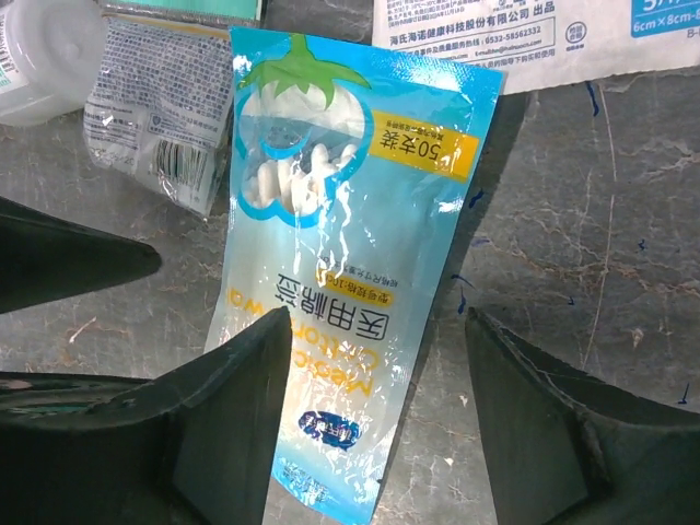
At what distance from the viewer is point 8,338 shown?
0.32 m

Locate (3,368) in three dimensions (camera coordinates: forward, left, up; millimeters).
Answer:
(332, 232, -71)

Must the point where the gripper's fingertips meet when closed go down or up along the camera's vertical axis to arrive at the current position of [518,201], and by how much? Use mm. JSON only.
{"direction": "up", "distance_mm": 36}

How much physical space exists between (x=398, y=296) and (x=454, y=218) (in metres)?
0.03

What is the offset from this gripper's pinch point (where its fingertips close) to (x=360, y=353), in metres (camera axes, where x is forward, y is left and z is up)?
(0.011, 0.005, -0.014)

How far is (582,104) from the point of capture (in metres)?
0.13

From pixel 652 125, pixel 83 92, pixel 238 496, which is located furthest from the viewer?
pixel 83 92

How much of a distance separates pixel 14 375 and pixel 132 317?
103 mm

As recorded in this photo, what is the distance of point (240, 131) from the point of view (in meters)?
0.17

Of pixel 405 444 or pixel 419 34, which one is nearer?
pixel 419 34

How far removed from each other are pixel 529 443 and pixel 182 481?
5.9 cm

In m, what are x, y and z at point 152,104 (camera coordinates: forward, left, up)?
(0.189, 0.076, 0.062)

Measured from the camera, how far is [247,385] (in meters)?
0.10

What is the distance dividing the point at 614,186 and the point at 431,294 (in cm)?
6.1

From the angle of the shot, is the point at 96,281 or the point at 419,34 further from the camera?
the point at 96,281

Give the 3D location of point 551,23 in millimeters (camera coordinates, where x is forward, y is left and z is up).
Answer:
(113, -50, 59)

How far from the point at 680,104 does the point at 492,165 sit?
0.165 feet

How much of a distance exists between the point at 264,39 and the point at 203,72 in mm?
34

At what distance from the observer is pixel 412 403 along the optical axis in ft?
0.55

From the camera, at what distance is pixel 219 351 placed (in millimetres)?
108

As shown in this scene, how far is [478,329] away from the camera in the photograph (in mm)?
129

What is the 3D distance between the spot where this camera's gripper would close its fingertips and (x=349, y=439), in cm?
5.3

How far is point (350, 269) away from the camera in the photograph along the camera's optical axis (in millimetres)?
153

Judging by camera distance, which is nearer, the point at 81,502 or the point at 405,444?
the point at 81,502

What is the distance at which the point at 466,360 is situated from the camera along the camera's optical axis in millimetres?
154

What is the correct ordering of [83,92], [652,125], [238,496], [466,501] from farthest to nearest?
[83,92], [466,501], [652,125], [238,496]

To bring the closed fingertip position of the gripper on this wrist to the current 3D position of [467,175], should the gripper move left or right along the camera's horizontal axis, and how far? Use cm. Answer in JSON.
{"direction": "right", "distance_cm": 2.5}
